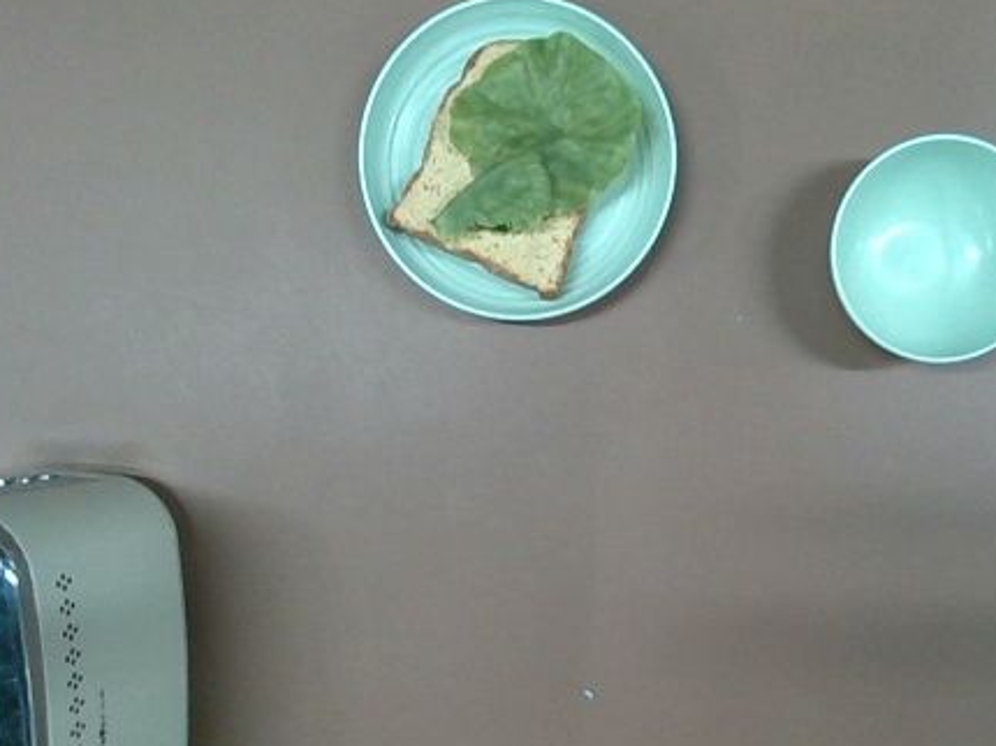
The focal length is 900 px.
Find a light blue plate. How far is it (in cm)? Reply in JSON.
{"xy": [628, 218], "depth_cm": 57.6}
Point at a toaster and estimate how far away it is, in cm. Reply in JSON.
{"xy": [26, 617], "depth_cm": 43.4}
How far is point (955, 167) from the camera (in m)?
0.552
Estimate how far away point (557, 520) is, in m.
0.604
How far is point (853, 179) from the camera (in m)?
0.583
